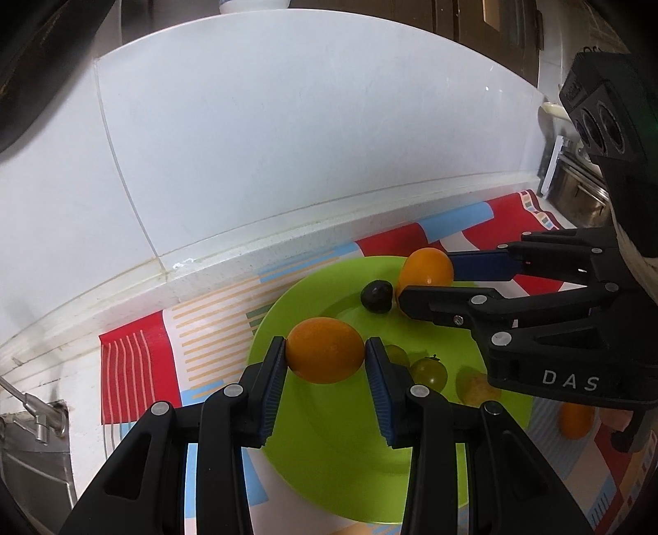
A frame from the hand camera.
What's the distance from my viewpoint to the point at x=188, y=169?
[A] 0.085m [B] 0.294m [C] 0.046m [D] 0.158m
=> D
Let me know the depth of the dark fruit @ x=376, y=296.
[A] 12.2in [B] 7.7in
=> B
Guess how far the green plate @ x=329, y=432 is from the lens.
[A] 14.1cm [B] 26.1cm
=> A
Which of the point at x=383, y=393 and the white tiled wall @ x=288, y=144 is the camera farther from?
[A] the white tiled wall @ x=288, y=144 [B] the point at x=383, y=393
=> A
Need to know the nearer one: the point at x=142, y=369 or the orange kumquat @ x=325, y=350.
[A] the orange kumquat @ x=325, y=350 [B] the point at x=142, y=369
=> A
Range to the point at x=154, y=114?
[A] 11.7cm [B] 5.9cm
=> A
